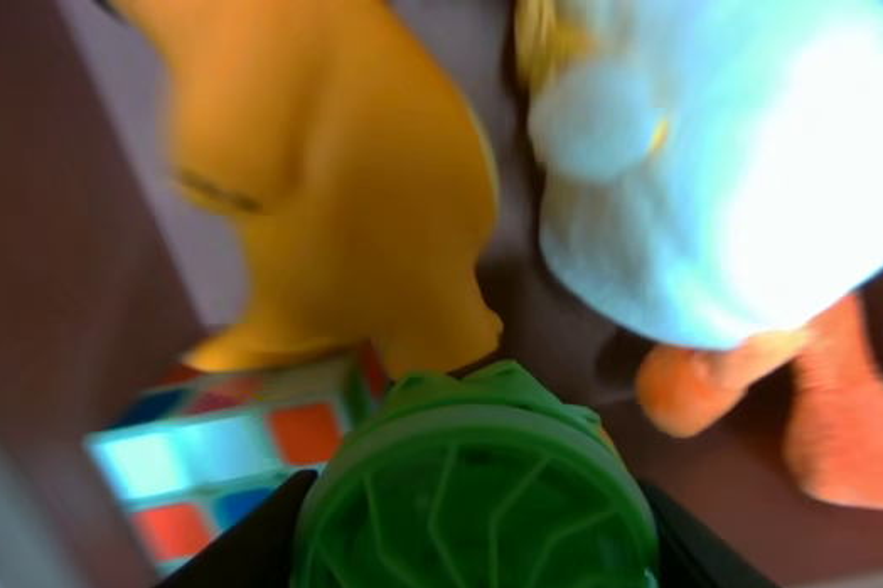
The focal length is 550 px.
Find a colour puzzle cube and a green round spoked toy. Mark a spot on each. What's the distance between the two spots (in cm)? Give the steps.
Colour puzzle cube: at (218, 435), depth ~ 11.6 cm
Green round spoked toy: at (476, 507), depth ~ 7.1 cm
Offset in the image plane ~ 5.6 cm
Depth offset = 11.6 - 7.1 = 4.5 cm
Distance = sqrt(offset in the image plane**2 + depth offset**2) = sqrt(5.6**2 + 4.5**2) = 7.2 cm
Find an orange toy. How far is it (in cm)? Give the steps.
Position in the image: (327, 140)
Opposite edges: (183, 189), (496, 182)
Size in pixels = sqrt((496 - 183)**2 + (189 - 182)**2) = 313 px
True size ~ 6.2 cm
Depth = focal length * true size / size in pixels = 550 * 6.2 / 313 = 10.9 cm
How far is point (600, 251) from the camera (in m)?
0.112
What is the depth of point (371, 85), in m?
0.101
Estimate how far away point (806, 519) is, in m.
0.130
